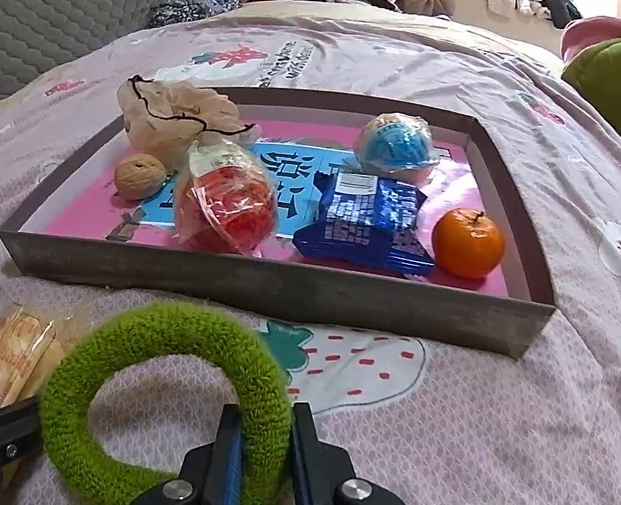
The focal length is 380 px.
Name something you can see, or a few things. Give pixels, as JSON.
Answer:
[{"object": "fuzzy green ring", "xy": [173, 411]}]

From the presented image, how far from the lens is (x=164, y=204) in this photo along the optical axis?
235mm

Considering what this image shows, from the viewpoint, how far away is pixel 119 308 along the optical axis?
16.4 centimetres

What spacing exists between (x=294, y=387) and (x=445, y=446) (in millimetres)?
63

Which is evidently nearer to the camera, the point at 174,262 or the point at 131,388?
the point at 131,388

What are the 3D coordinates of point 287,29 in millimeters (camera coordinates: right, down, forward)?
(-33, -454, 680)

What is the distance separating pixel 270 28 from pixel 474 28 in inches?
37.11

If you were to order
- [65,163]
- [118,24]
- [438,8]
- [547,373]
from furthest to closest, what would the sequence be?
[438,8]
[118,24]
[65,163]
[547,373]

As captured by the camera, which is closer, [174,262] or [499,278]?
[174,262]

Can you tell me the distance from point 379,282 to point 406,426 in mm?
57

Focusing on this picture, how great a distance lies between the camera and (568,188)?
28.8 centimetres

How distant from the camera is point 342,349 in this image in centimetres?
15.4

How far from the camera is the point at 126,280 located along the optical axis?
0.566 feet

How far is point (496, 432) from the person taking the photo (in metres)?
0.129

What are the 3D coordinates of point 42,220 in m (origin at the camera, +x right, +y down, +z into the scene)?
(-0.176, -0.029, 0.210)

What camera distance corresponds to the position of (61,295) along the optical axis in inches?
6.80

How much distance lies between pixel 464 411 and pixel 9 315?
19.9 cm

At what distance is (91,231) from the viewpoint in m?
0.213
